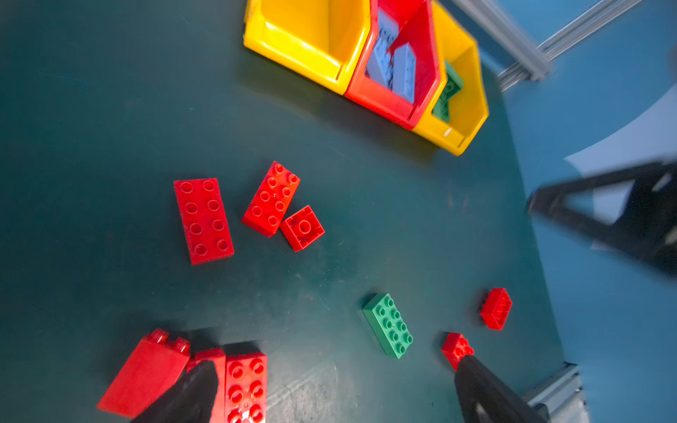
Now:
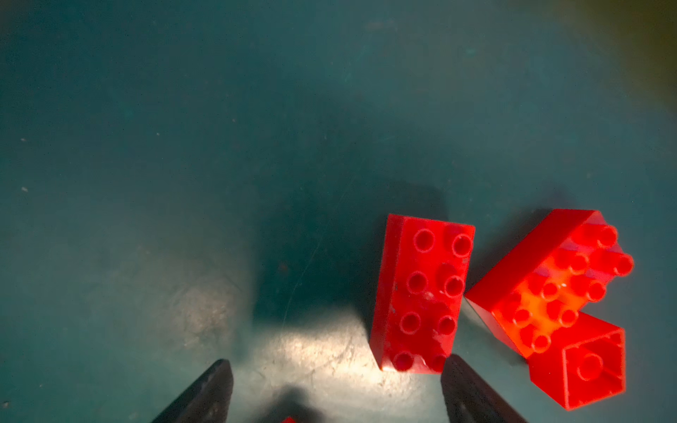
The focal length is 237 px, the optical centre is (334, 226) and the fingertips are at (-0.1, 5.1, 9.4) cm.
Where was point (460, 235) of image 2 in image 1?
[205, 181]
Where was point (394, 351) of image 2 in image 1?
[192, 245]
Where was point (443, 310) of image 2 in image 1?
[213, 217]
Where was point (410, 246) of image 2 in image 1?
[180, 192]
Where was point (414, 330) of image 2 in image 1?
[200, 232]
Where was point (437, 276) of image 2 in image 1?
[202, 203]
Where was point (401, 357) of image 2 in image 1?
[199, 248]
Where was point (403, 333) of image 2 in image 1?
[195, 234]
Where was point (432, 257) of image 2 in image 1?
[195, 195]
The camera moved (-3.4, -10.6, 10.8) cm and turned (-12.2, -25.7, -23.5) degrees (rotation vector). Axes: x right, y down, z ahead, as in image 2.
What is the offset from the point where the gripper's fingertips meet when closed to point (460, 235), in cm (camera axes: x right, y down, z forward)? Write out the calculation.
Same point in image 1: (205, 181)
Lens distortion: small
With the camera's turn undone = (205, 181) rotated by (12.2, 25.7, 23.5) degrees = (352, 108)
Parallax in y = 108 - 235 = -127 px
Pixels from centre = 108 - 226 = -118 px
Depth = (focal length * move down - pixels from centre * move ahead) / parallax = (237 * (-10.6) - (-118) * 10.8) / (-127) = (-2512.2 - (-1274.4)) / (-127) = -1237.8 / (-127) = 9.7 cm
Right of the camera = (x - centre x) * depth / focal length = (460 - 334) * 9.7 / 237 = 5.2 cm
Down from the camera = (y - centre y) * depth / focal length = (235 - 226) * 9.7 / 237 = 0.4 cm
Offset = (right, down, depth) - fingertips = (5.2, 0.4, 9.7) - (-0.1, 5.1, 9.4) = (5.3, -4.7, 0.3) cm
Between the fingers? no
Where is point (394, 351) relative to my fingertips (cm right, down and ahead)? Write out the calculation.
Same point in image 1: (192, 245)
Lens distortion: small
With the camera's turn undone = (192, 245) rotated by (12.2, 25.7, 23.5) degrees = (322, 164)
Parallax in y = 164 - 351 = -187 px
Pixels from centre = 164 - 226 = -62 px
Depth = (focal length * move down - pixels from centre * move ahead) / parallax = (237 * (-10.6) - (-62) * 10.8) / (-187) = (-2512.2 - (-669.6)) / (-187) = -1842.6 / (-187) = 9.9 cm
Right of the camera ≈ 2.5 cm
Down from the camera ≈ 4.8 cm
Offset = (right, down, depth) - fingertips = (2.5, 4.8, 9.9) - (-0.1, 5.1, 9.4) = (2.6, -0.3, 0.5) cm
Between the fingers? maybe
